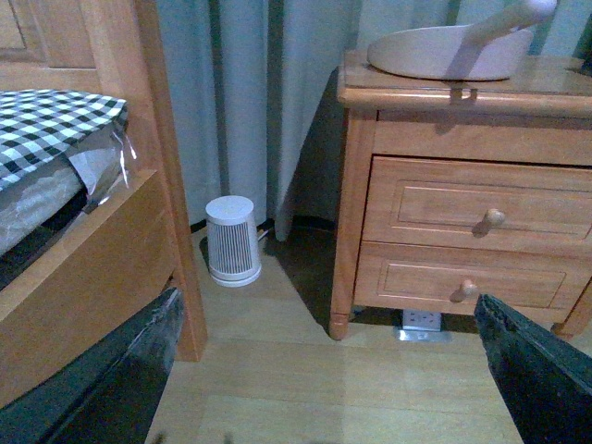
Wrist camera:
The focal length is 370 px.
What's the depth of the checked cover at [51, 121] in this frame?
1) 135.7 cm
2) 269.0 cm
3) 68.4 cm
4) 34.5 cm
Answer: 4)
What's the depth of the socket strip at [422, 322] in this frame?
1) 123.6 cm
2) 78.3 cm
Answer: 2)
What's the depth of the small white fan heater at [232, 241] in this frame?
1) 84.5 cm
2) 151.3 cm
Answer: 1)
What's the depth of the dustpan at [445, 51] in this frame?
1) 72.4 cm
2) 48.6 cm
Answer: 2)
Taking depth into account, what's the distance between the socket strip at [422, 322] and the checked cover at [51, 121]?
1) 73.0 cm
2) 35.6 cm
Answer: 1)
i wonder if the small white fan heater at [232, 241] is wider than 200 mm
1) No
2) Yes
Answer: 1)
